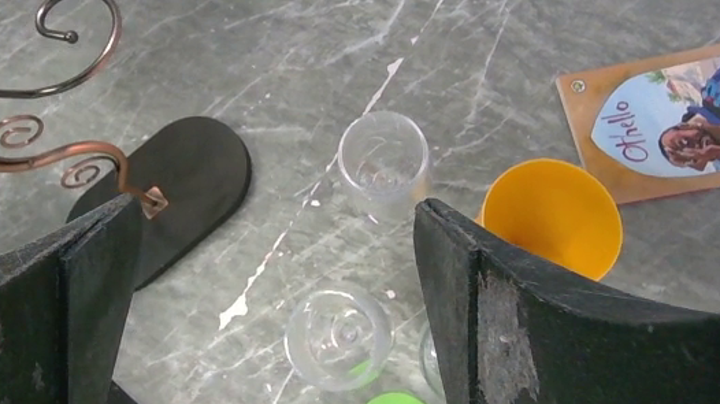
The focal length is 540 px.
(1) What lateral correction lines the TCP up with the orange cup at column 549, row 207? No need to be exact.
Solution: 7 inches right.
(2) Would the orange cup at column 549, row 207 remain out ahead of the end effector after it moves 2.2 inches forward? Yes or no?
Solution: Yes.
